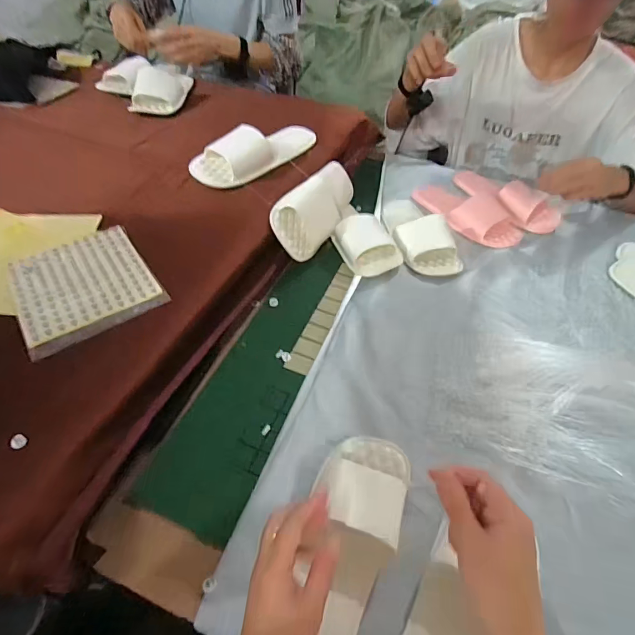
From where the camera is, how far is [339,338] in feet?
1.993

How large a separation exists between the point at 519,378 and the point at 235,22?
1143mm

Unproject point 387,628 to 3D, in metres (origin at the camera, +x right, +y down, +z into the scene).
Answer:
(0.067, 0.297, 0.387)

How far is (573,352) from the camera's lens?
1.942ft

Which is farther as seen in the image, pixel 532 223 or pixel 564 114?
pixel 564 114

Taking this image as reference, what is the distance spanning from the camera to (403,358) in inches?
23.44

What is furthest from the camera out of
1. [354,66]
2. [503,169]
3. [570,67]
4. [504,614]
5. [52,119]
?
[354,66]

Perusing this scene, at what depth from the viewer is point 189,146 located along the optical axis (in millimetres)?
784

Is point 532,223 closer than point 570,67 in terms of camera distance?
Yes

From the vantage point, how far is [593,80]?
2.999 feet

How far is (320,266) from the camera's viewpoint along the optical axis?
721mm

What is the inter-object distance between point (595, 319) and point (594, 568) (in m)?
0.378

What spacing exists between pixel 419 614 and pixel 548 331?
44.0 centimetres

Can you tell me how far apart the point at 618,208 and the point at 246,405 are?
38.40 inches

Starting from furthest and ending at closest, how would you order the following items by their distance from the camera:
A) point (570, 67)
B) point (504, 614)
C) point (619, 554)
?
point (570, 67), point (619, 554), point (504, 614)

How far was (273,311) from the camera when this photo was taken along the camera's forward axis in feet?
2.143

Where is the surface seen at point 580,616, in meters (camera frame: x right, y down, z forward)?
(0.267, 0.304, 0.411)

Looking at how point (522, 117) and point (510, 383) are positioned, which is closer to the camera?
point (510, 383)

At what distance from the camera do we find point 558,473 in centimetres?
47.1

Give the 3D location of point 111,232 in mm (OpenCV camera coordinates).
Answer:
(-299, -123, 589)

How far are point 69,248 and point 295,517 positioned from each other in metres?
0.474

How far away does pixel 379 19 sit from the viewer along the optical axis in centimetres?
168.5

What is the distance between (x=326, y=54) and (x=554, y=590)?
1951 mm
